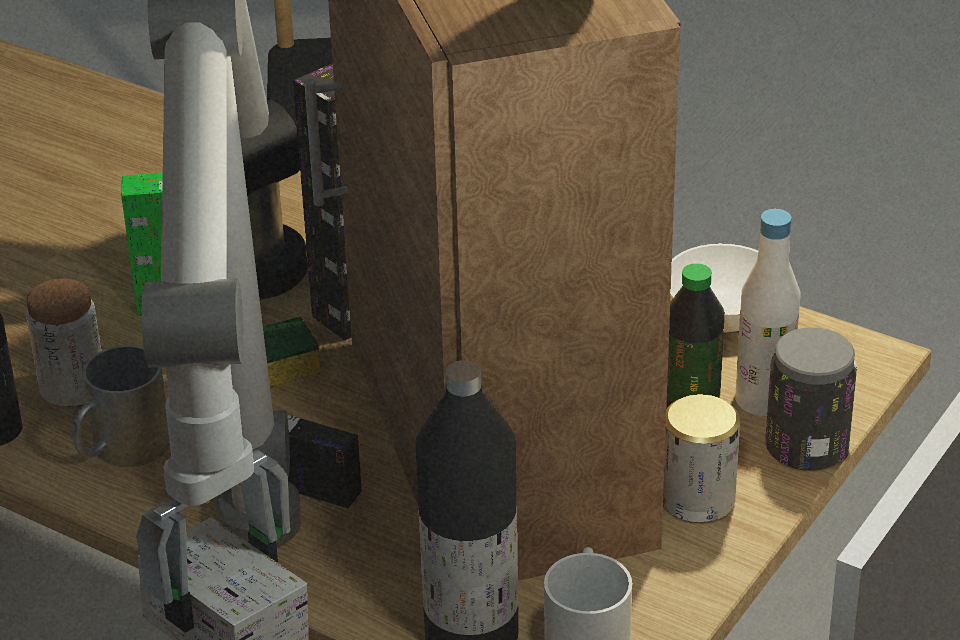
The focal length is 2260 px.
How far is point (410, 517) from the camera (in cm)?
225.1
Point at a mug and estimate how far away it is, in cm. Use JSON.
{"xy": [123, 408], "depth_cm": 227.7}
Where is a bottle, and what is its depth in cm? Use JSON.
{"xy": [765, 311], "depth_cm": 228.8}
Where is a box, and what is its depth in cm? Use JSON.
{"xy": [324, 462], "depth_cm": 224.0}
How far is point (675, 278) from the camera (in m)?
2.514
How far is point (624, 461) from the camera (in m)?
2.125
